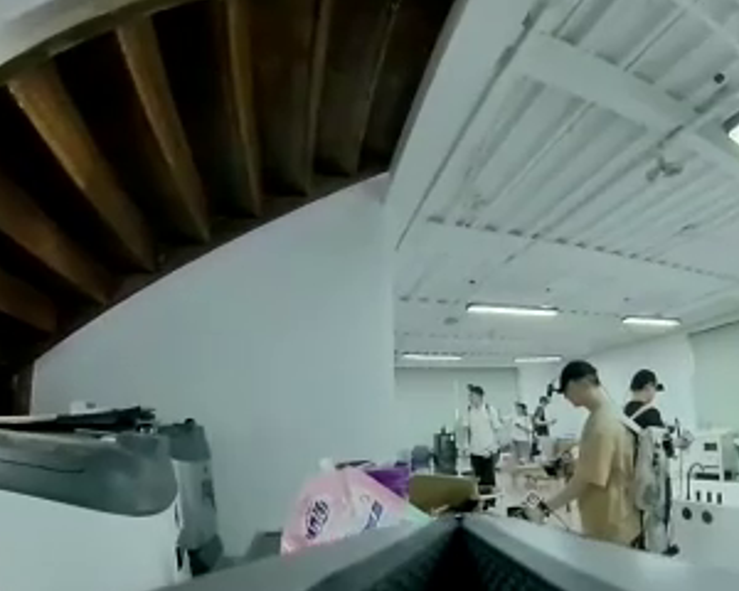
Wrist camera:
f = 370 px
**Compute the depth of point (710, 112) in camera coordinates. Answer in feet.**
about 3.9 ft

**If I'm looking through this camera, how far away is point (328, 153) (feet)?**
about 6.1 ft

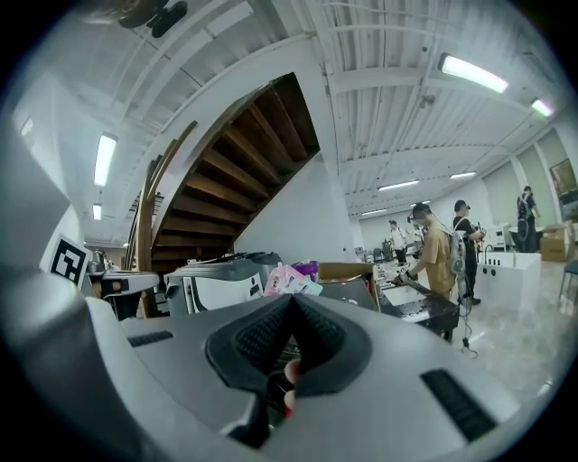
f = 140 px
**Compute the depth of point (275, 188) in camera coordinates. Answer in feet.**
about 6.6 ft

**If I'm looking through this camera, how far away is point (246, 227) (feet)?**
about 7.1 ft

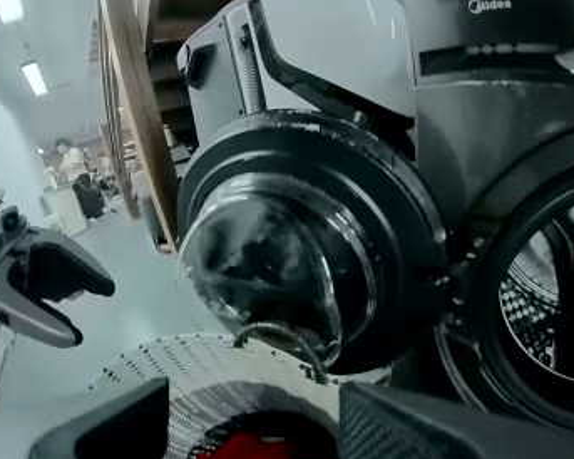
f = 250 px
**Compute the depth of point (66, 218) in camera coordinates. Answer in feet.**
about 10.2 ft

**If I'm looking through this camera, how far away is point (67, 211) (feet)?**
about 10.3 ft

